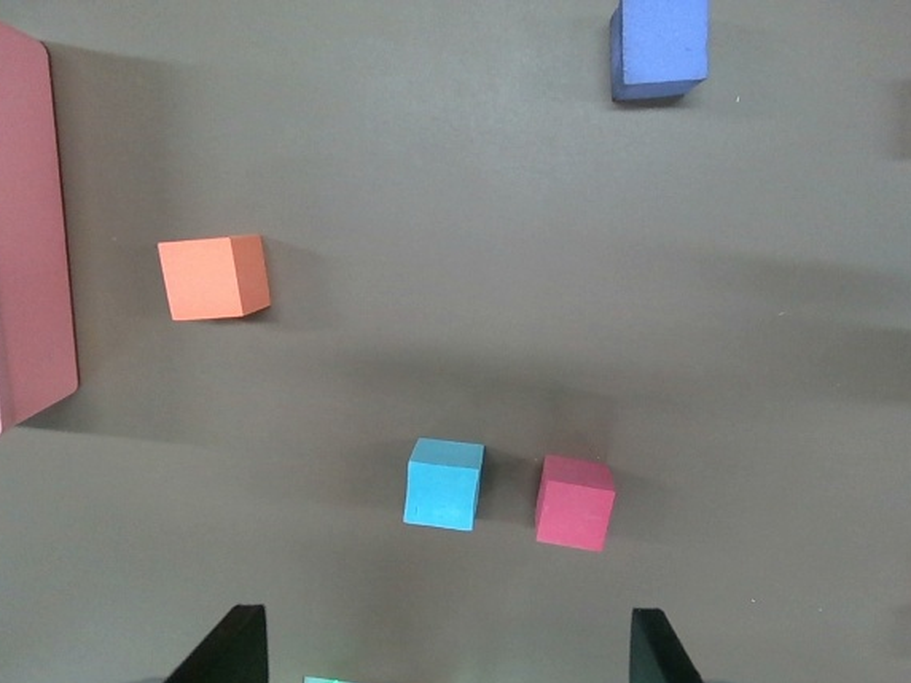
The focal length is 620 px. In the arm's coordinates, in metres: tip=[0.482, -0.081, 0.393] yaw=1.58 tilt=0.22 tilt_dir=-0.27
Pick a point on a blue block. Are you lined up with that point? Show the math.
Blue block: at (445, 468)
Where the gripper would land: (506, 323)
Offset right in the picture ≈ -0.050 m
Offset up in the picture ≈ -0.111 m
Picture right, in the arm's axes = (cos(yaw), sin(yaw)) = (cos(1.58), sin(1.58)) = (-0.009, 1.000)
Picture up, in the arm's axes = (-sin(yaw), cos(yaw)) = (-1.000, -0.009)
Move = offset right × picture right + offset up × picture up = -0.050 × (-0.009, 1.000) + (-0.111) × (-1.000, -0.009) = (0.111, -0.049) m
New position = tip + move = (0.482, -0.081) + (0.111, -0.049) = (0.593, -0.130) m
Length of the move = √(0.111² + (-0.049)²) = 0.121 m
Lined up (within 0.02 m)? 0.121 ≥ 0.02, so no
